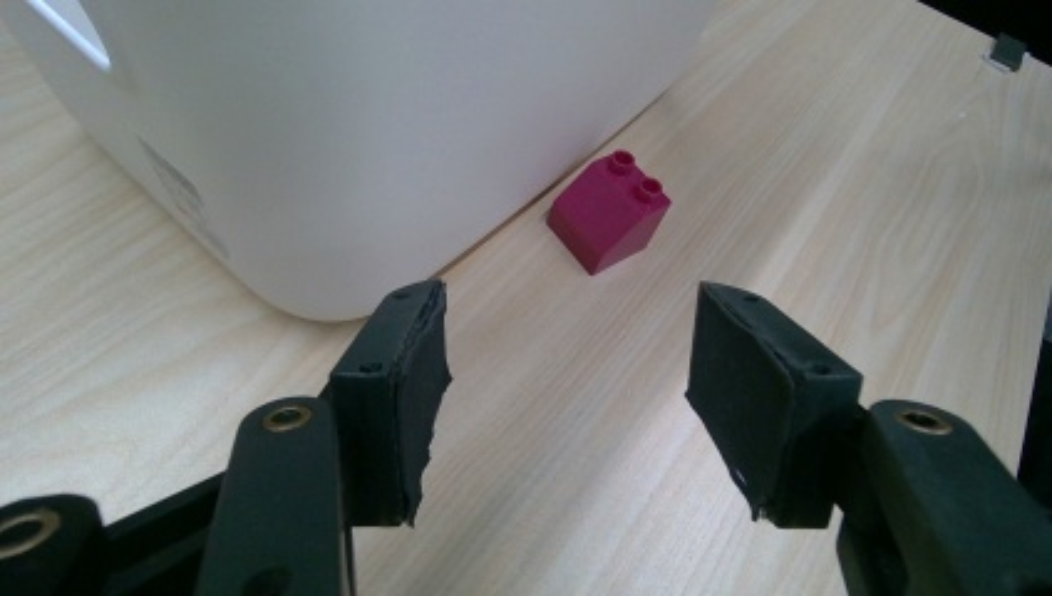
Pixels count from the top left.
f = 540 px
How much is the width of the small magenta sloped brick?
around 40 mm
